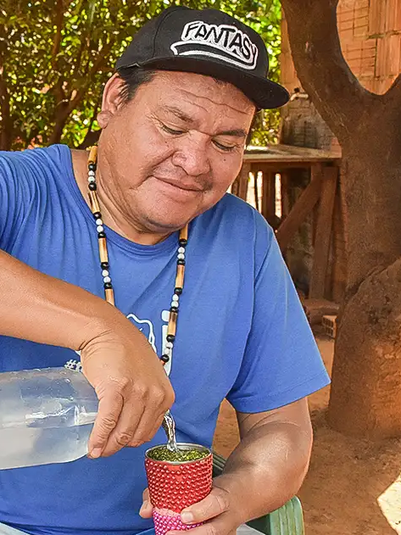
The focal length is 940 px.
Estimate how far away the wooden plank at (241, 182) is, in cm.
904.7
